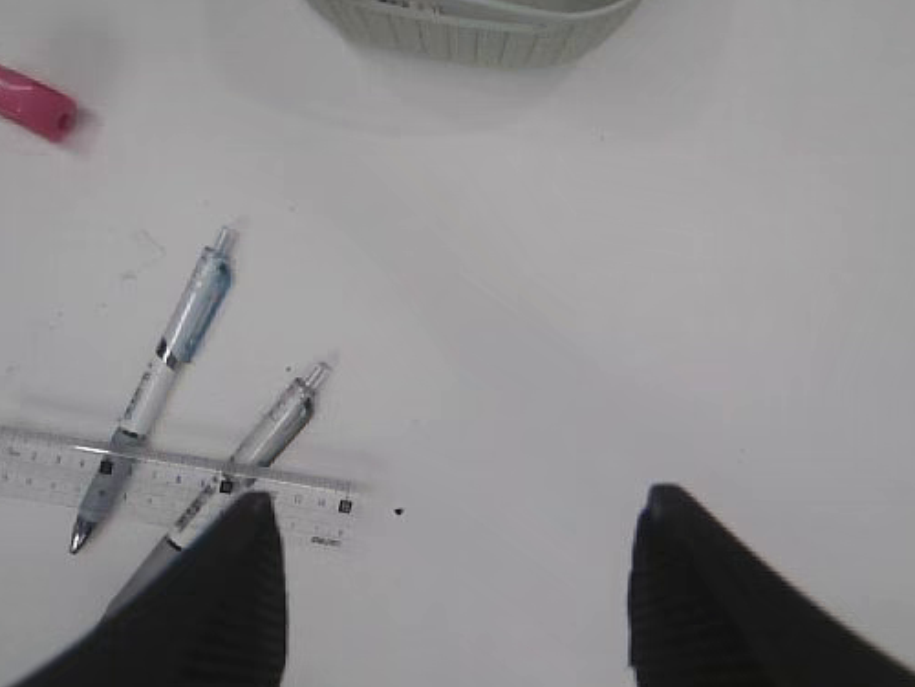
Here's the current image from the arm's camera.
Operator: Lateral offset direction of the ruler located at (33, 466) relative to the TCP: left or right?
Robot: The answer is left.
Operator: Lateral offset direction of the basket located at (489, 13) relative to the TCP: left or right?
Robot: The answer is right.
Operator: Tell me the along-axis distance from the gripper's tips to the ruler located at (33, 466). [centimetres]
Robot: Roughly 22.3 cm.
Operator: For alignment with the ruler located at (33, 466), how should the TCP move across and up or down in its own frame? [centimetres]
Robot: The sideways and vertical offset from the gripper's axis to the ruler located at (33, 466) is 17.1 cm to the left and 13.5 cm down.
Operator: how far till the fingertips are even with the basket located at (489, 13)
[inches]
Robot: About 9.0 in, forward only.
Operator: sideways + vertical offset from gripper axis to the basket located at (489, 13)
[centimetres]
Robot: Move the gripper 1.7 cm to the right and 4.3 cm up.
